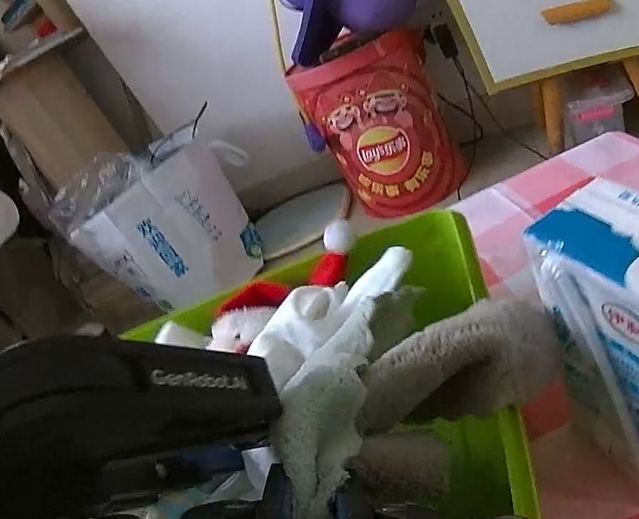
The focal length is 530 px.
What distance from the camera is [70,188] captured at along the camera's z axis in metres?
1.048

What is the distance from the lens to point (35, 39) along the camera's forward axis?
123.7 cm

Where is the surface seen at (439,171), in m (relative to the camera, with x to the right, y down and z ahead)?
(0.233, -0.175, 1.018)

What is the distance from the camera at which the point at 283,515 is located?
0.091 metres

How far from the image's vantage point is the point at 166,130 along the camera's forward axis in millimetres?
1336

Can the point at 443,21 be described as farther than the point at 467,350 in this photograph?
Yes

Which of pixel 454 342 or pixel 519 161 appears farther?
pixel 519 161

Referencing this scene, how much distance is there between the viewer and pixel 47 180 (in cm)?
113.1

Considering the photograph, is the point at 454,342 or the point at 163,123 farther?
the point at 163,123

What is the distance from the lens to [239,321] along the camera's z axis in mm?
264

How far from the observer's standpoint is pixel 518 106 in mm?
1034

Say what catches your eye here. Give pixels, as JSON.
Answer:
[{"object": "green bin", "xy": [453, 246]}]

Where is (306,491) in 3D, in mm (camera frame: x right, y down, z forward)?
(-3, 56, 121)

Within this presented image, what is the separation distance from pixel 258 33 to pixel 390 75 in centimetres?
37.8

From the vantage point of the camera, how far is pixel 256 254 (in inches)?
46.62

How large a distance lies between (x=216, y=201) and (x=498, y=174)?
573 millimetres

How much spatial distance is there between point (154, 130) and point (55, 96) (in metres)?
0.287

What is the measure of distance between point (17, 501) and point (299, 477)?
0.232ft
